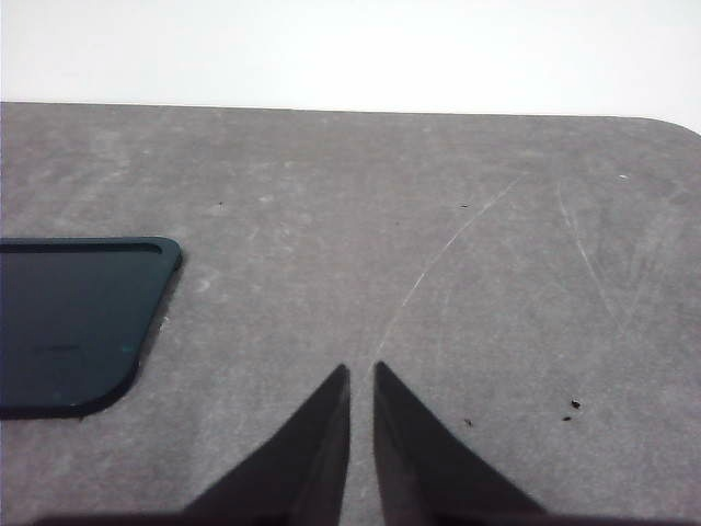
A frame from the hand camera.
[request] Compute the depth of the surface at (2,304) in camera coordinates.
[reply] Estimated at 31.1 cm.
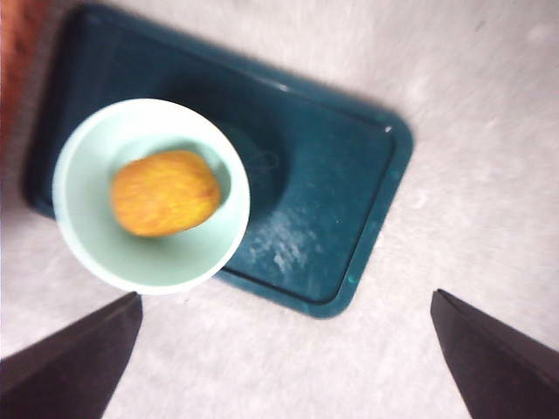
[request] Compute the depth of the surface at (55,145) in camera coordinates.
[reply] Estimated at 29.9 cm.
